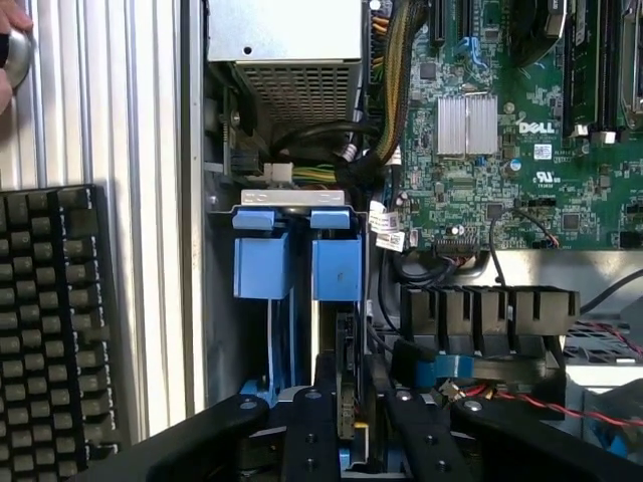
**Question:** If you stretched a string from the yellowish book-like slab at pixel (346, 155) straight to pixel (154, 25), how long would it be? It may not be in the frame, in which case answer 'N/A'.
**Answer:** N/A

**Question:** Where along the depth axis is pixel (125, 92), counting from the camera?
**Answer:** Approximately 33.3 cm

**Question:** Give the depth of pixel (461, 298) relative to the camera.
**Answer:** Approximately 23.3 cm

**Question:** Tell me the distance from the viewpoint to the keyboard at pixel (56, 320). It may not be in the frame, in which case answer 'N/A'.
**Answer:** Approximately 30.4 cm

